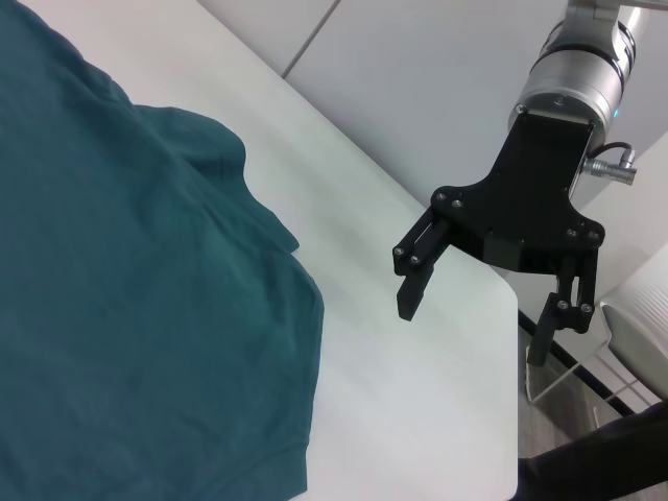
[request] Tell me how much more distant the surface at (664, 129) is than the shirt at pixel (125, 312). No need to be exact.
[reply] 32 centimetres
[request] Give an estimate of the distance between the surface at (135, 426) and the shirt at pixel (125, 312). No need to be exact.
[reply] 7 centimetres
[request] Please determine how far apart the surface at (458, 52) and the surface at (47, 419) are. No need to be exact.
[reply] 58 centimetres
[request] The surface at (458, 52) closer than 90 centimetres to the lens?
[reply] yes
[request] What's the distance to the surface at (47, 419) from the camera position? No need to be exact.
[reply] 26 centimetres
